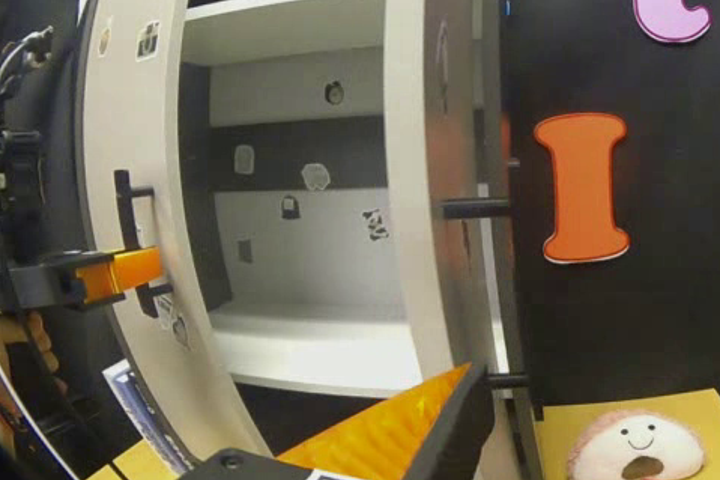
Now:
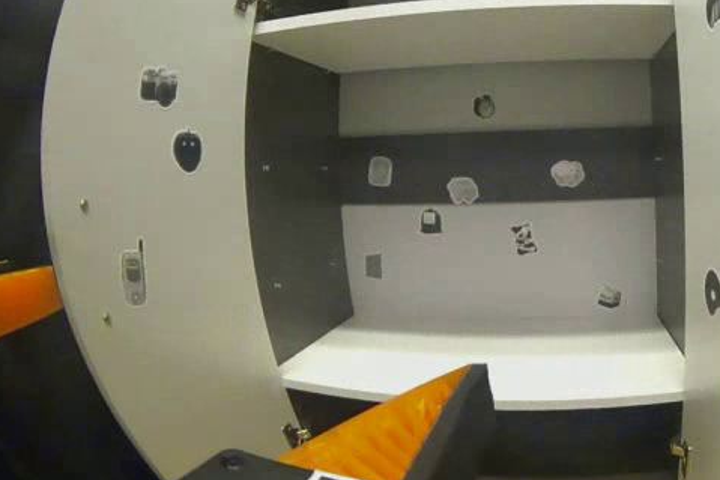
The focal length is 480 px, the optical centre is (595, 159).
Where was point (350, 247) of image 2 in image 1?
[224, 233]
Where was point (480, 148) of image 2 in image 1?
[329, 135]
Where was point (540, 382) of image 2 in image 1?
[365, 369]
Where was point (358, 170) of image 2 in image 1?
[226, 159]
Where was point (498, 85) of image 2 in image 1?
[345, 71]
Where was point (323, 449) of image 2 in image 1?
on the gripper
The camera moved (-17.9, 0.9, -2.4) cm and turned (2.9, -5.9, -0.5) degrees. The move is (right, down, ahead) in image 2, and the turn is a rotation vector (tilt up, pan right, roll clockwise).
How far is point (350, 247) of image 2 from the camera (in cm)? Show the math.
Same point in image 1: (224, 233)
Lens distortion: too large to triangulate
Depth by eye ≈ 78.4 cm
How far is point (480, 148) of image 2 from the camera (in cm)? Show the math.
Same point in image 1: (329, 135)
Lens distortion: too large to triangulate
Depth by eye ≈ 81.1 cm
